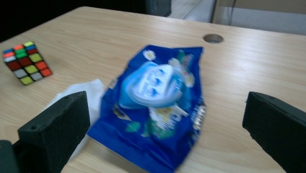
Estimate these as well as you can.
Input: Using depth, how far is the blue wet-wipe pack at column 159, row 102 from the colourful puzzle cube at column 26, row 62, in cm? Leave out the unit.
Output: 27
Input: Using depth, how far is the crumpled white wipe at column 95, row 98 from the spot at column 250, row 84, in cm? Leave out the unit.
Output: 27
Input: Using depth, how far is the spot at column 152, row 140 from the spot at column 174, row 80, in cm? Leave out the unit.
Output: 9
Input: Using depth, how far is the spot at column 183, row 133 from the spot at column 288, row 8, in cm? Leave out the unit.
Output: 152
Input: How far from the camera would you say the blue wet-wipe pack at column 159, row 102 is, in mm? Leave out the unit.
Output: 209
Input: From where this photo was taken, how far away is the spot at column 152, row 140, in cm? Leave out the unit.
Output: 19
